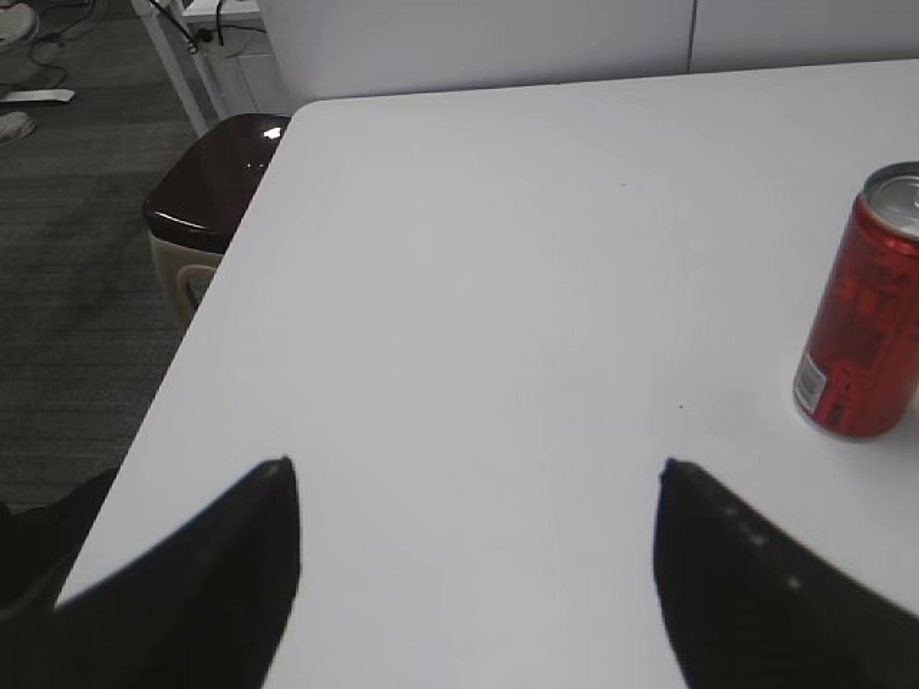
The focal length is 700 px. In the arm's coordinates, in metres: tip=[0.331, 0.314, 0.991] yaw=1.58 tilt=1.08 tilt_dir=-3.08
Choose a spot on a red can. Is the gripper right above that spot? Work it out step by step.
Red can: pixel (862, 323)
Spot straight below the gripper: below the image
Offset right in the image ~ 0.165 m
Offset up in the image ~ 0.160 m
Image right, in the arm's axes = (cos(yaw), sin(yaw)) = (cos(1.58), sin(1.58)) = (-0.009, 1.000)
Image up, in the arm's axes = (-sin(yaw), cos(yaw)) = (-1.000, -0.009)
Move = offset right * image right + offset up * image up = 0.165 * (-0.009, 1.000) + 0.160 * (-1.000, -0.009) = (-0.161, 0.164) m
New position = tip + move = (0.331, 0.314) + (-0.161, 0.164) = (0.170, 0.478) m
Length of the move = sqrt((-0.161)**2 + 0.164**2) = 0.230 m
Lined up (within 0.02 m)? 0.230 >= 0.02, so no
